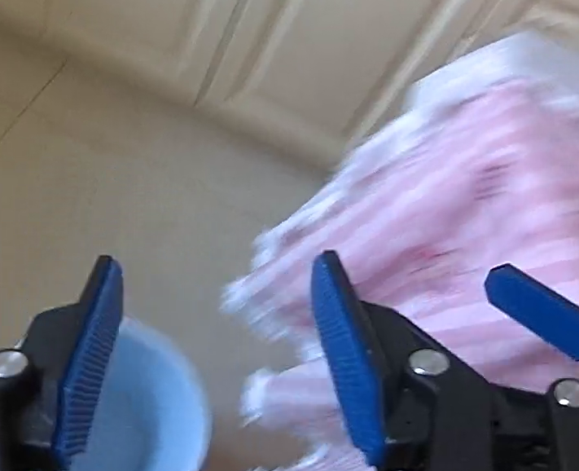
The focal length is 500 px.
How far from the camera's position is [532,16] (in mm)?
779

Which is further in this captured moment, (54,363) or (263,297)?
(263,297)

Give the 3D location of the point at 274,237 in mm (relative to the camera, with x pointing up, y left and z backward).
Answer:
(-2, 14, -492)

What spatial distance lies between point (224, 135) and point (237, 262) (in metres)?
0.327

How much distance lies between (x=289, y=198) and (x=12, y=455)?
3.598 ft

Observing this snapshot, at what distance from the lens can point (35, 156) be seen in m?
0.909

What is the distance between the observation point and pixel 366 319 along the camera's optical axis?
0.098m

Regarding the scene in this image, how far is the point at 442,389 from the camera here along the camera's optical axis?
0.077 m

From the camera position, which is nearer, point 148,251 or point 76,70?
point 148,251

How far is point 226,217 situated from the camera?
1.047 meters

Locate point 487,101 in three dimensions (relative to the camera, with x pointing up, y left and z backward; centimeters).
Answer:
(8.7, -14.1, -32.2)

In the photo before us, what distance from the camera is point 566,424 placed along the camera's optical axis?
0.067 m

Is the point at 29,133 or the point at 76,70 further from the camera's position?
the point at 76,70

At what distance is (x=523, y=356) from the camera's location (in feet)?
0.834

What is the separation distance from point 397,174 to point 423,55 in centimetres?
62.5

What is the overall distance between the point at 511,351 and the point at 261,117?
35.16 inches

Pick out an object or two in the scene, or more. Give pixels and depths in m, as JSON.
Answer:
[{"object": "bucket", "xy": [128, 434], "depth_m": 0.702}, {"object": "pink checked tablecloth", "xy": [495, 216], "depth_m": 0.290}]

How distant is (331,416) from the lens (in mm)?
392
